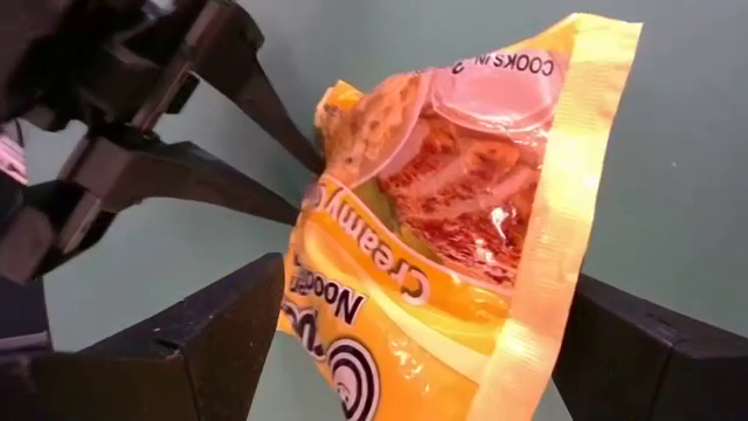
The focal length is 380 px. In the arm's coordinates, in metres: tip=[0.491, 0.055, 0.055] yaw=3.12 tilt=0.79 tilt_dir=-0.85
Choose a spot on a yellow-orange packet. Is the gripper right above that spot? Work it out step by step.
Yellow-orange packet: at (440, 237)
Going straight down, the gripper lands at: (408, 275)
Error right in the picture ~ 0.017 m
Error up in the picture ~ 0.008 m
Picture right, in the arm's axes = (cos(yaw), sin(yaw)) = (cos(3.12), sin(3.12)) = (-1.000, 0.022)
Picture up, in the arm's axes = (-sin(yaw), cos(yaw)) = (-0.022, -1.000)
Move = error right * picture right + error up * picture up = 0.017 * (-1.000, 0.022) + 0.008 * (-0.022, -1.000) = (-0.017, -0.008) m
Goal = tip + move = (0.491, 0.055) + (-0.017, -0.008) = (0.474, 0.047) m
Distance to move = sqrt((-0.017)**2 + (-0.008)**2) = 0.019 m
Lined up (within 0.02 m)? 0.019 < 0.02, so yes
